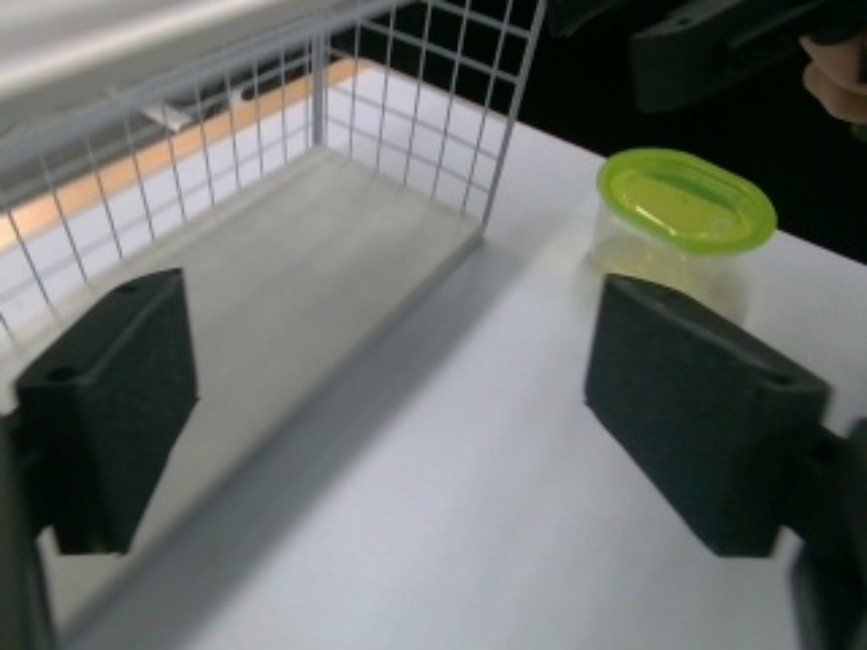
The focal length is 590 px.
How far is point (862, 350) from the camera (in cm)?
37.7
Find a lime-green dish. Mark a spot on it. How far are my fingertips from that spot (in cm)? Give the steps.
Where the fingertips would meet: at (404, 335), depth ≈ 11.2 cm
Lime-green dish: at (700, 209), depth ≈ 35.4 cm
Forward = object depth − fingertip depth = 35.4 − 11.2 = 24.2 cm
Right of the fingertips ≈ 20.1 cm
Down from the fingertips ≈ -7.2 cm
Total distance = √(forward² + right² + down²) = √(24.2² + 20.1² + (-7.2)²) = 32.3 cm
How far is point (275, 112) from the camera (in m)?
0.524
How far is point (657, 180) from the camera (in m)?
0.376
